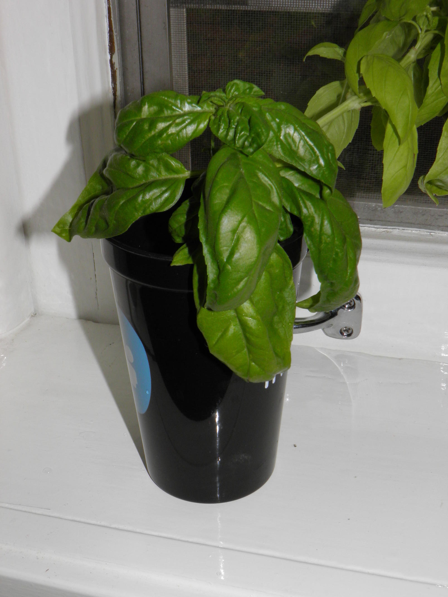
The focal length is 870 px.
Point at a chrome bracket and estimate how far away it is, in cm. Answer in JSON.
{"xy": [335, 321], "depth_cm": 54.7}
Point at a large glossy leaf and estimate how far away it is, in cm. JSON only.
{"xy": [238, 224], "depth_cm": 33.4}
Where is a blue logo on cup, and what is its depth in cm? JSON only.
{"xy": [135, 363], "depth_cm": 42.4}
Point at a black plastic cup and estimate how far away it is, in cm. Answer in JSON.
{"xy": [187, 377], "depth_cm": 40.5}
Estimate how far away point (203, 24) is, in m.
0.534
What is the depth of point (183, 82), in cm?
55.3
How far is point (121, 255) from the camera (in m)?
0.383
